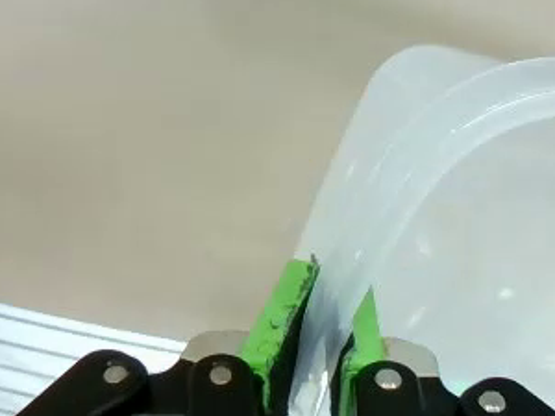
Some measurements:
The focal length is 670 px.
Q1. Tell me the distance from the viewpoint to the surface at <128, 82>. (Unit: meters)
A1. About 0.370 meters.

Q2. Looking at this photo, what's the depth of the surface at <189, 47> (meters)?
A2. Roughly 0.366 meters from the viewpoint.

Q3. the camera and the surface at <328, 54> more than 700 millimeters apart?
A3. No

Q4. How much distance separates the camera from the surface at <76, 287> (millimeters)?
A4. 423 millimeters from the camera.

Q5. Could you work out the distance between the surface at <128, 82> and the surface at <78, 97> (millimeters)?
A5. About 30 millimeters apart.

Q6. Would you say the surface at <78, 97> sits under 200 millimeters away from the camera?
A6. No

